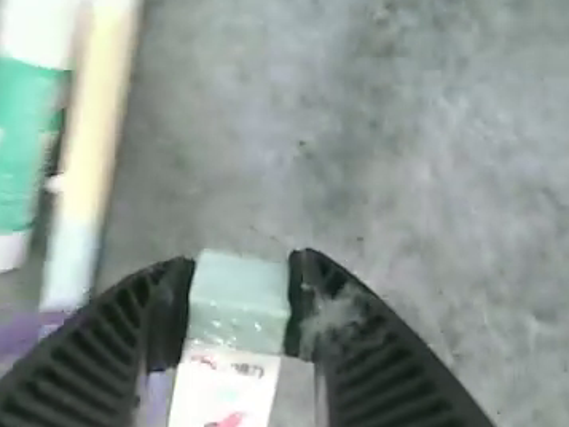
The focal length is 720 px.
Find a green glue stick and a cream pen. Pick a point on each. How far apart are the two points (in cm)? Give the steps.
Green glue stick: at (10, 136), depth ≈ 18.4 cm
Cream pen: at (96, 112), depth ≈ 18.9 cm
Difference in the image plane ≈ 2.2 cm
Depth difference = 18.9 - 18.4 = 0.5 cm
Total distance = √(difference in the image plane² + depth difference²) = √(2.2² + 0.5²) = 2.3 cm
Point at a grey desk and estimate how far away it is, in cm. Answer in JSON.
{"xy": [523, 16], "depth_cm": 17.8}
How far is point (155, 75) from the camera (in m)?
0.19
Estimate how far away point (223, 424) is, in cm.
12.6
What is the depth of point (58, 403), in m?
0.09
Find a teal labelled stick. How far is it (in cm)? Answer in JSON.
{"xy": [228, 389], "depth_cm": 12.4}
